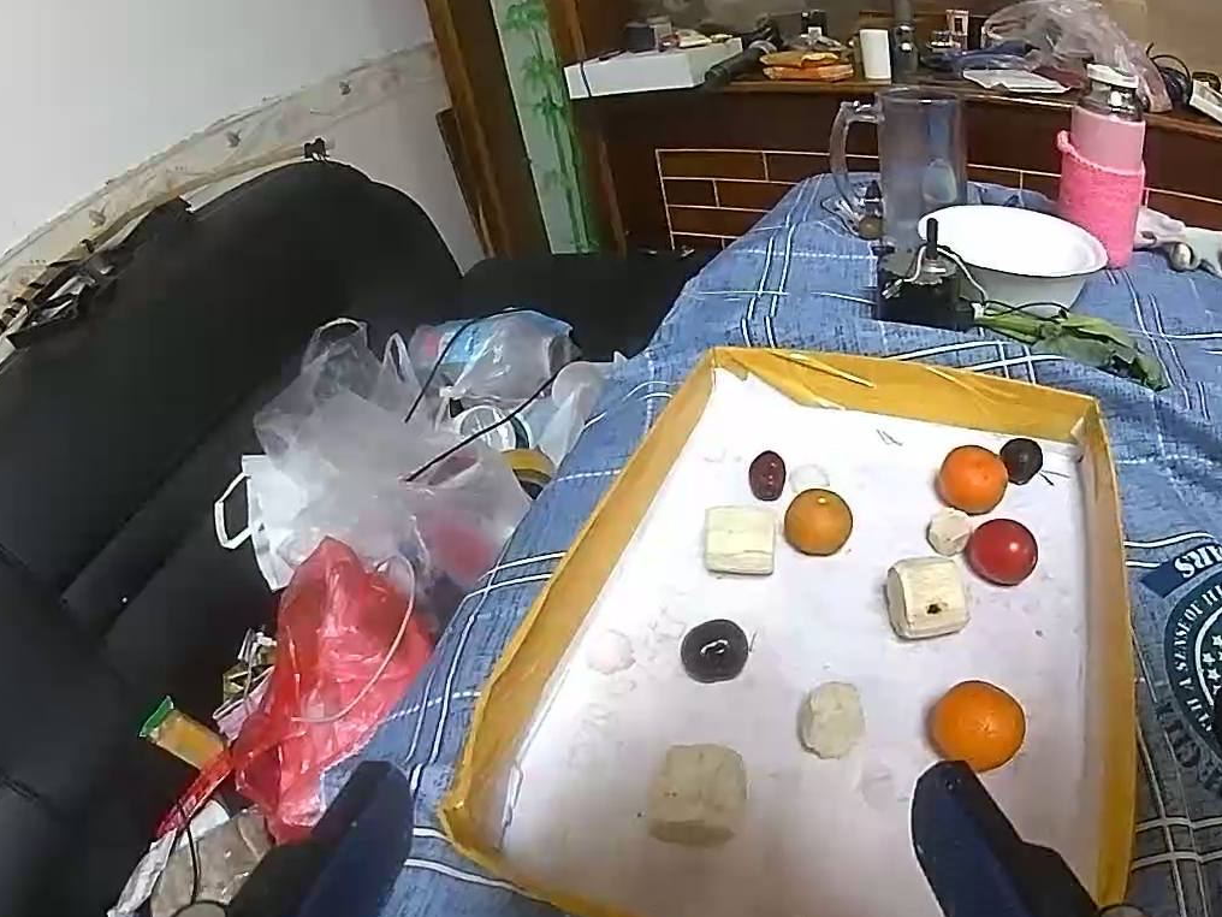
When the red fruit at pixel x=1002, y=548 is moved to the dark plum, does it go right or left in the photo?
left
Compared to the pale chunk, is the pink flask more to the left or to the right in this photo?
right
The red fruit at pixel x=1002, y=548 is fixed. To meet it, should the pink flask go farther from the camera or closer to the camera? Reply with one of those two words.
closer
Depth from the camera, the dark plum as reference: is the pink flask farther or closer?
farther
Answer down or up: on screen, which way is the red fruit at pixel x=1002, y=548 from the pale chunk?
up
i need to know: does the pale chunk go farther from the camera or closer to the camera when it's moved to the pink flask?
farther
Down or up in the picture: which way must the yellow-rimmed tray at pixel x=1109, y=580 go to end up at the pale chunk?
down
